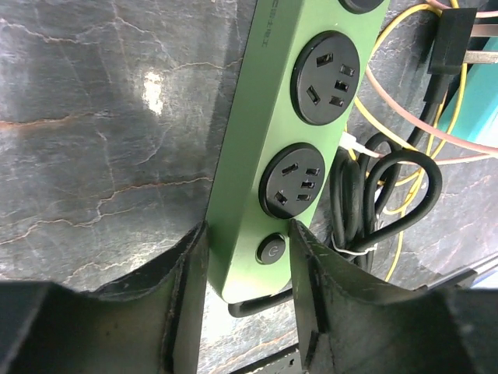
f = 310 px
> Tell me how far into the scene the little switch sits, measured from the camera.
0.142 m
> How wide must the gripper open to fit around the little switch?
0.015 m
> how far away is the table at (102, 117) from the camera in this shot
0.110 m
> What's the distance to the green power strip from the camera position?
0.118 m
